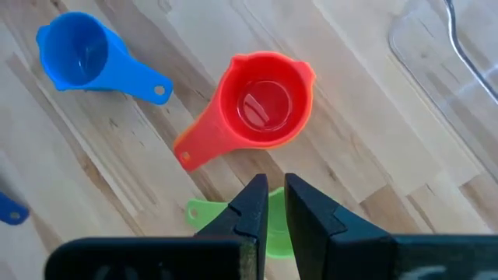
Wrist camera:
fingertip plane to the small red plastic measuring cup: 16.5 cm
